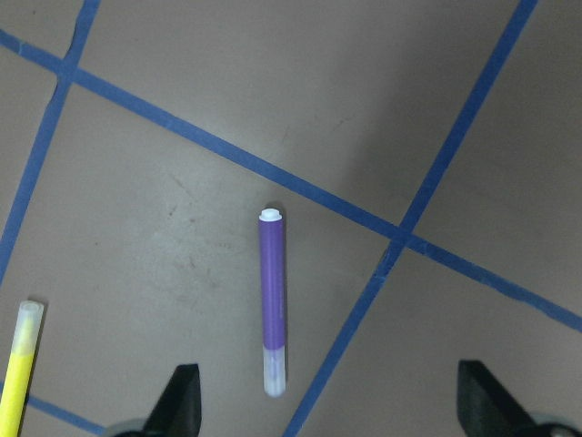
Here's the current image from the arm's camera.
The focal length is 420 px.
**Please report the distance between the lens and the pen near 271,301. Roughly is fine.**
0.29m.

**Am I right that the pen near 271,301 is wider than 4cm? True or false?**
False.

